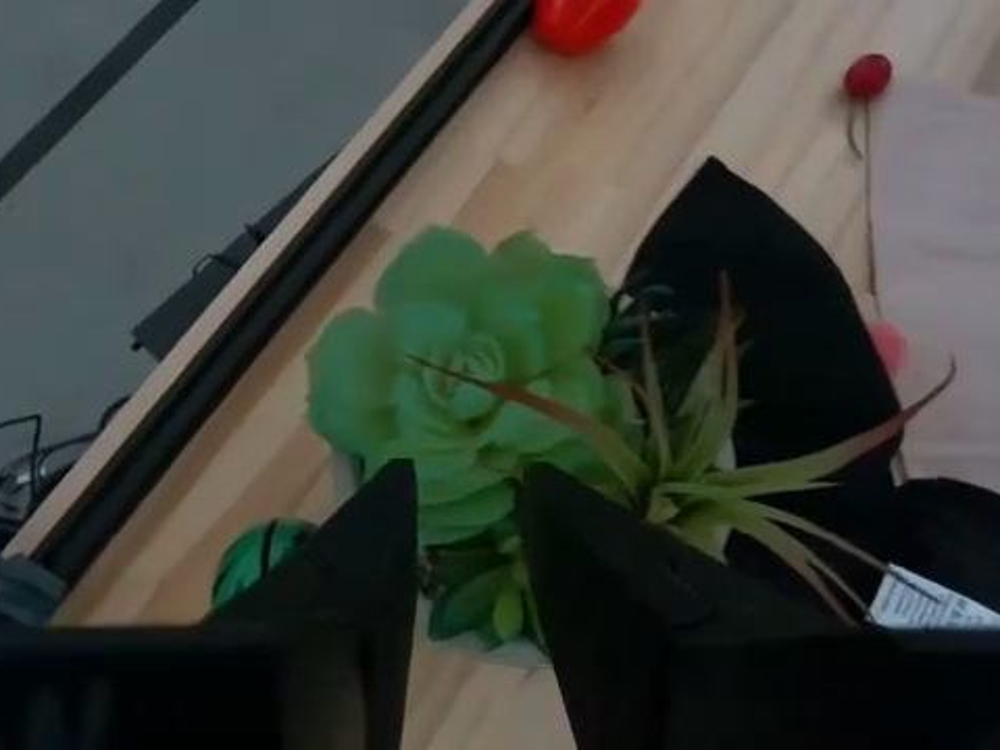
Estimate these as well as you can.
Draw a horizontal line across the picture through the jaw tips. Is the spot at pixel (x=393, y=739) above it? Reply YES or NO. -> NO
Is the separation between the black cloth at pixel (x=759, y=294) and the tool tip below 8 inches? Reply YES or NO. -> NO
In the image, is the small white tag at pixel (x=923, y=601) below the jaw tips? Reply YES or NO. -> YES
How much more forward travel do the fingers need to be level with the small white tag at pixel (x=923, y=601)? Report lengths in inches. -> 4.8
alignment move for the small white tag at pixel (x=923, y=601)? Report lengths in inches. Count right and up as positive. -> [7.6, -4.6]
